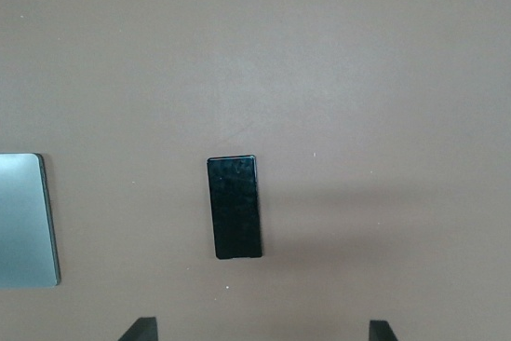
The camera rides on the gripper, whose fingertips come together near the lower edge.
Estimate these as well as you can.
The phone at (231,174): lateral and vertical shift needed to align the TCP (inches)?
left 2.9 inches and up 1.9 inches
Give me the range from the camera to the phone at (231,174). Use inches.
~21.3 inches
